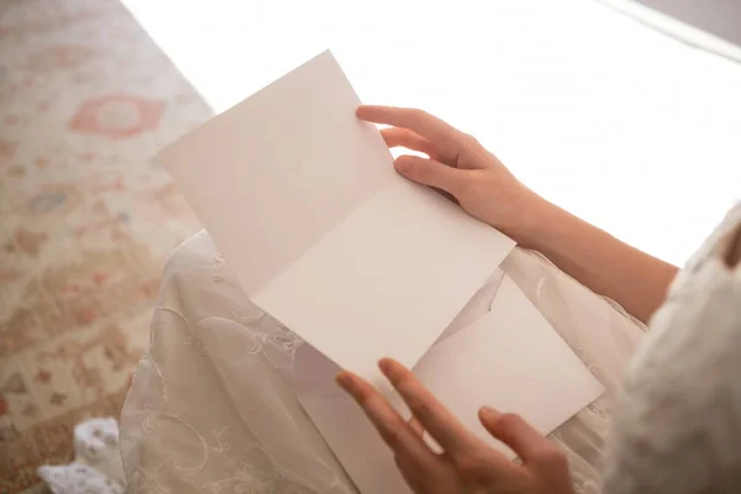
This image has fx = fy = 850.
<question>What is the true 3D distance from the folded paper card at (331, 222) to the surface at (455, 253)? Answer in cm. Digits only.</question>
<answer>9.5</answer>
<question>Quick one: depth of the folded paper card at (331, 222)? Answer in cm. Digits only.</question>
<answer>61.9</answer>
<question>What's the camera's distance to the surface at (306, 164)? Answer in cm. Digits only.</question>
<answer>62.0</answer>
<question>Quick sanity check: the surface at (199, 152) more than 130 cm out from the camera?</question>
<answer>nope</answer>
